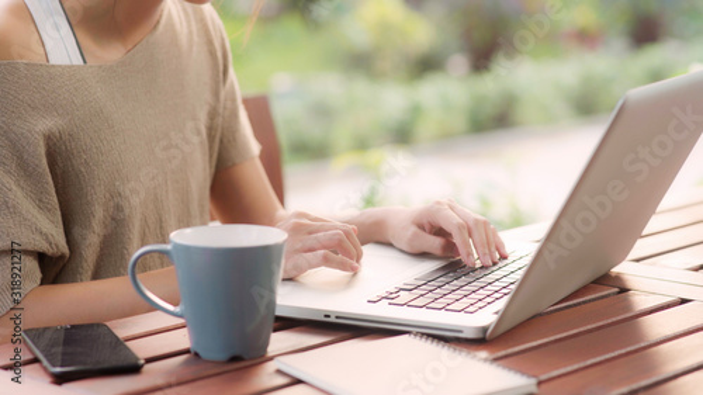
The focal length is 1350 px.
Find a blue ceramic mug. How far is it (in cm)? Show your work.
Location: (222, 286)
Endpoints: (203, 227), (245, 357)
Span in pixels = sqrt((245 - 203)**2 + (357 - 227)**2) = 137 px
Real span ~ 10.5 cm
Depth = focal length * real span / span in pixels = 1350 * 10.5 / 137 = 103.5 cm
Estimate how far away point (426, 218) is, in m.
1.314
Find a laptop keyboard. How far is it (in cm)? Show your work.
Location: (457, 287)
Endpoints: (370, 302), (522, 274)
Span in pixels = sqrt((522 - 370)**2 + (302 - 274)**2) = 155 px
Real span ~ 13.5 cm
Depth = focal length * real span / span in pixels = 1350 * 13.5 / 155 = 117.6 cm
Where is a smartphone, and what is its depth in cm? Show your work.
Location: (80, 350)
Endpoints: (24, 339), (142, 360)
Span in pixels = sqrt((142 - 24)**2 + (360 - 339)**2) = 120 px
Real span ~ 9.4 cm
Depth = focal length * real span / span in pixels = 1350 * 9.4 / 120 = 105.8 cm
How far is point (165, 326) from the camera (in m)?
1.133
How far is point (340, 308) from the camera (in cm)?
112.2
